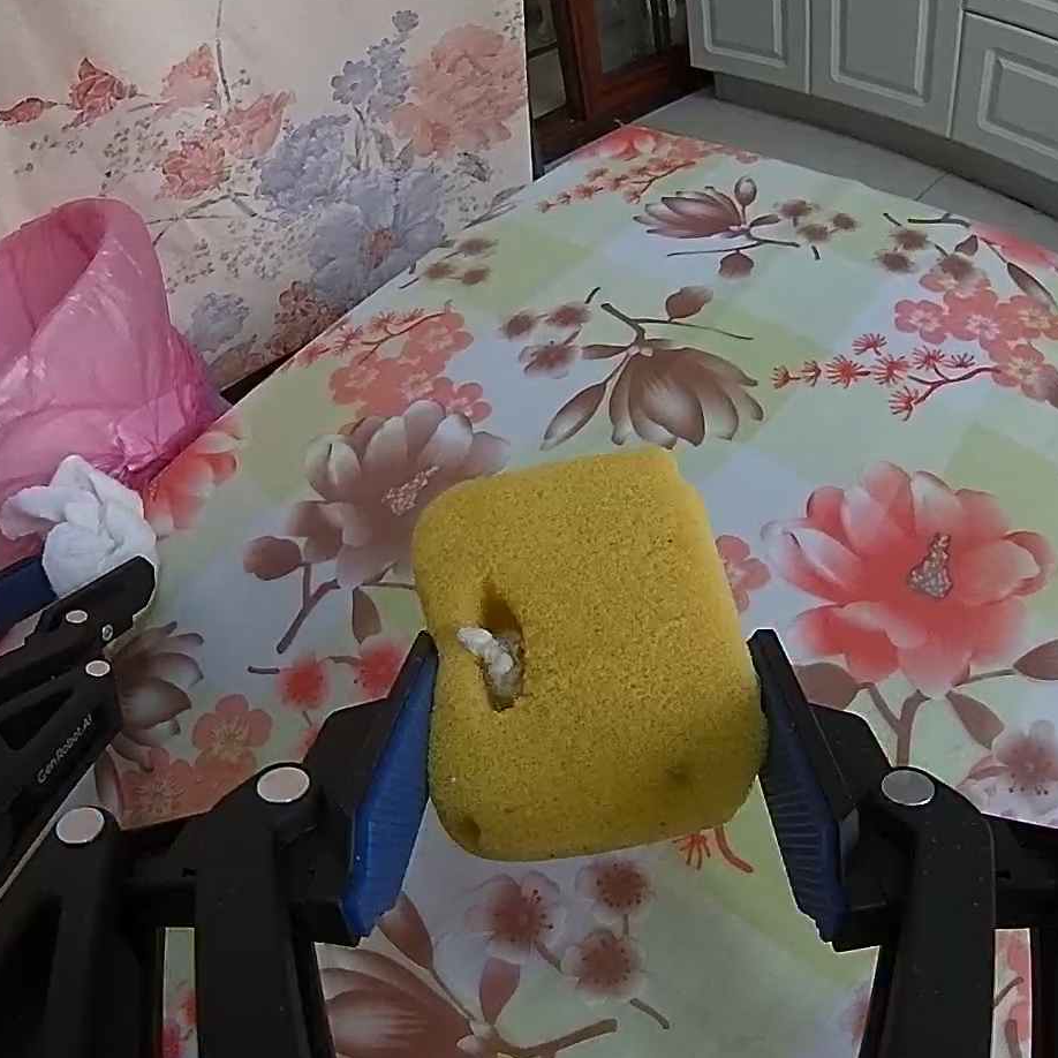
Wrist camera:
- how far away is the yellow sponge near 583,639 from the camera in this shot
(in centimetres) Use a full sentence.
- From the lens, the yellow sponge near 583,639 is about 10.9 cm away.
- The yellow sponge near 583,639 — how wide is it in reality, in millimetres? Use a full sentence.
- Width-wise, the yellow sponge near 583,639 comes in at 49 mm.
